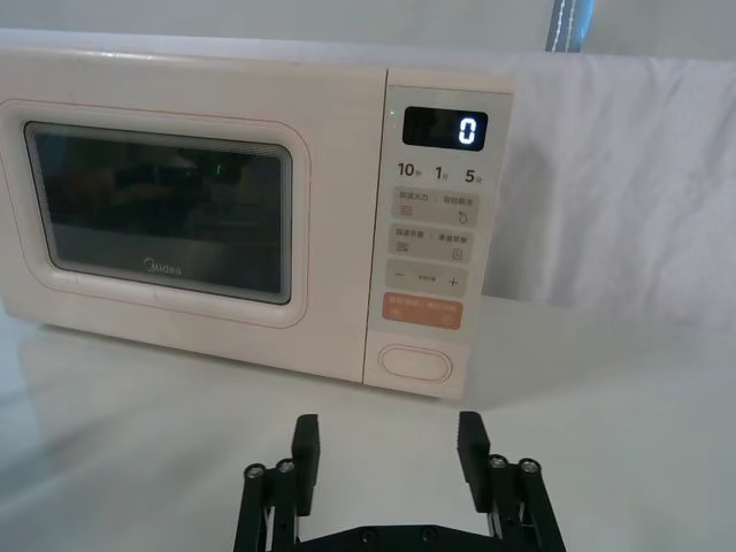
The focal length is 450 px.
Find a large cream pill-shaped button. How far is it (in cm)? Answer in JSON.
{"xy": [405, 361], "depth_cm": 36.0}
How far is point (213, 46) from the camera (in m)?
0.598
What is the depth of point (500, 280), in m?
0.689
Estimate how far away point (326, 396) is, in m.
0.378
